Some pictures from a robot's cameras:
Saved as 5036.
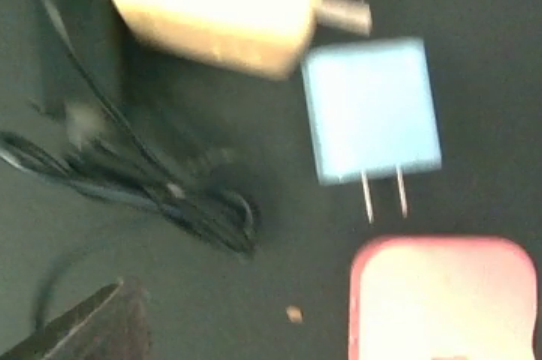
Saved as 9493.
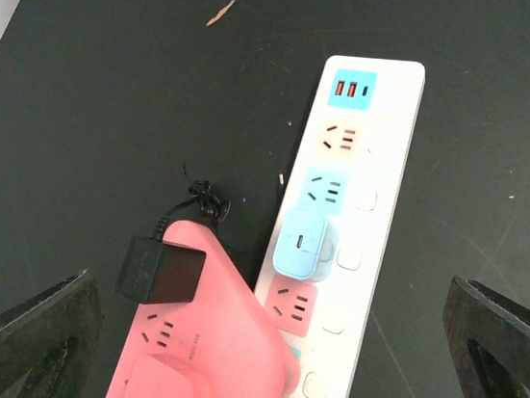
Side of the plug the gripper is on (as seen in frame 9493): right
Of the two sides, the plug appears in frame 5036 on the right.
